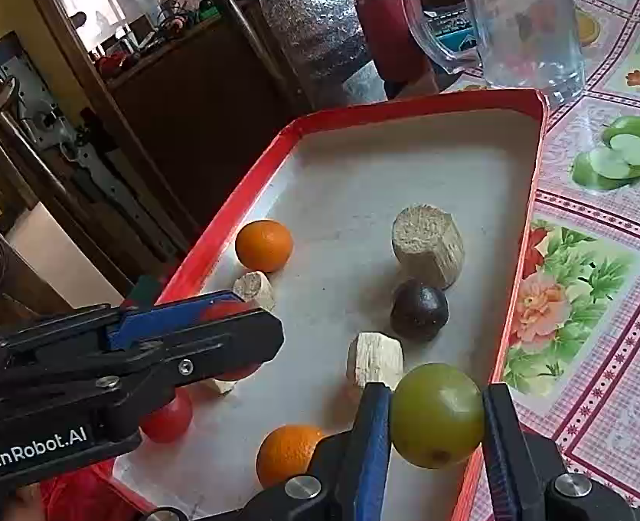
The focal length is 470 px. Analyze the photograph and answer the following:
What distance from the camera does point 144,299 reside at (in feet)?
2.351

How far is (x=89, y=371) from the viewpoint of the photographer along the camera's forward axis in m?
0.121

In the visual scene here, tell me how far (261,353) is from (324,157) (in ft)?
0.772

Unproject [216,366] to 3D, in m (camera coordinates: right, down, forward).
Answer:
(-0.035, 0.034, 0.151)

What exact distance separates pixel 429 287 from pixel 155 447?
6.90 inches

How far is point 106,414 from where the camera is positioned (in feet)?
0.348

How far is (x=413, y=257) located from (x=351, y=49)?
23.87 inches

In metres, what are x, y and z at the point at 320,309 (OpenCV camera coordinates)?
(0.000, 0.027, 0.257)

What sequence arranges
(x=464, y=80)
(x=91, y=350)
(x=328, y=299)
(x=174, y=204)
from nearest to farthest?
(x=91, y=350) → (x=328, y=299) → (x=464, y=80) → (x=174, y=204)

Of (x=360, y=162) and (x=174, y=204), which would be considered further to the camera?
(x=174, y=204)

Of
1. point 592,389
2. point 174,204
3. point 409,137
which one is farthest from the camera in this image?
point 174,204

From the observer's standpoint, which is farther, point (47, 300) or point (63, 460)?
point (47, 300)

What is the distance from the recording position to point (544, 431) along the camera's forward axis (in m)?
0.158

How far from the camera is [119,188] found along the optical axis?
115.5cm

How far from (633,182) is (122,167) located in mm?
1178

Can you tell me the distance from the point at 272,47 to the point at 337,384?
62.1 cm

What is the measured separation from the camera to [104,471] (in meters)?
0.227

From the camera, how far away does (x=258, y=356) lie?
0.532 feet

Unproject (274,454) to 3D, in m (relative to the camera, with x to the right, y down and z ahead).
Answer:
(-0.020, 0.073, 0.169)

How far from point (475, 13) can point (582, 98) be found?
10.2 centimetres

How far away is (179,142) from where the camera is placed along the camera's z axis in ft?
3.779

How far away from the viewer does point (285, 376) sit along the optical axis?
0.772 ft

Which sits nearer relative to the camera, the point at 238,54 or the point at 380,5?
the point at 380,5
